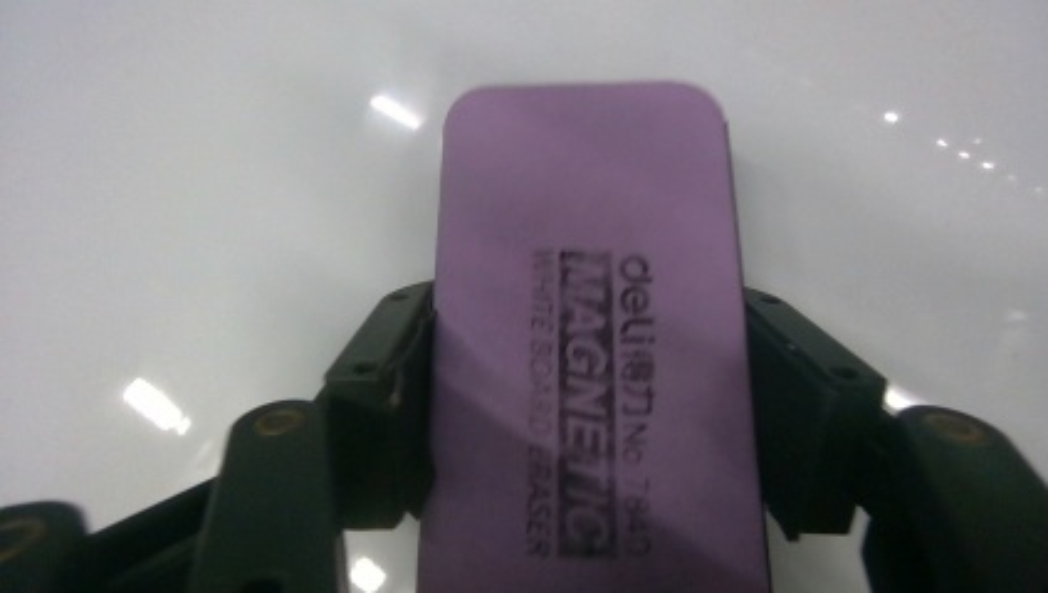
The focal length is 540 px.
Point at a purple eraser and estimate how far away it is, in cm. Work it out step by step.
Position in the image: (594, 497)
Endpoints: (436, 338), (742, 338)
Apparent span = 742 - 436 = 306 px
Real span ≈ 4.5 cm
Depth = focal length · real span / apparent span = 540 · 4.5 / 306 = 7.9 cm
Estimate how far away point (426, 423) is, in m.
0.077
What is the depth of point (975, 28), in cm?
13.0
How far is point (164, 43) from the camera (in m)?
0.139
